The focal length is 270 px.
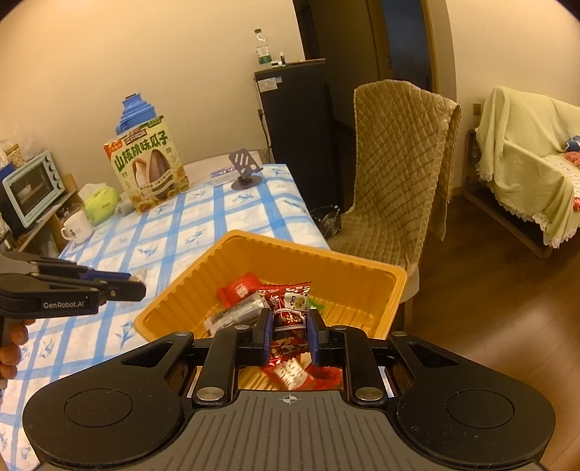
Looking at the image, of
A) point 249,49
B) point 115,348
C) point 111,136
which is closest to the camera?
point 115,348

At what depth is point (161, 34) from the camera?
3.021ft

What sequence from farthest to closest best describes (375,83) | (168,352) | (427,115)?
(375,83), (427,115), (168,352)

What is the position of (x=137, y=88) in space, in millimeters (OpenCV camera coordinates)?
(-788, -844, 1065)

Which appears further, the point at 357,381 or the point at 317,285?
the point at 317,285

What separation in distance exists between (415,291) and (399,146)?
1.683 feet

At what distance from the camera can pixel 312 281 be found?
36.2 cm

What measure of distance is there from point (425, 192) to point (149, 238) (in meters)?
0.734

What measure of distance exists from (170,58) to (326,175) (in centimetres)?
100.2

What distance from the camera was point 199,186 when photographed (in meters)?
0.795

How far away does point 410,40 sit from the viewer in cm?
192.5

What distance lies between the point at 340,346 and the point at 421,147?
710 mm

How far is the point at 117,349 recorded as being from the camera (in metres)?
0.348

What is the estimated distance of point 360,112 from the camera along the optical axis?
849 millimetres

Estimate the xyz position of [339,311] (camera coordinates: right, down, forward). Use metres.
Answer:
(0.066, 0.078, 0.341)

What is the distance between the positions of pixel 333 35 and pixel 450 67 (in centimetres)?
193.5

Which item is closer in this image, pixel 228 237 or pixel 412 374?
pixel 412 374

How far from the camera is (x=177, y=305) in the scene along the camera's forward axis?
343mm

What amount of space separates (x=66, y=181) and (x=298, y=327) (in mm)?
1814

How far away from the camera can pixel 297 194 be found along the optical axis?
0.652 m

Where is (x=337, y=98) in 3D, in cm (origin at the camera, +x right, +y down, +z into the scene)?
(62.2, -195.3, 306.9)

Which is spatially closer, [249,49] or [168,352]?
[168,352]

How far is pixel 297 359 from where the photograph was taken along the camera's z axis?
0.271m
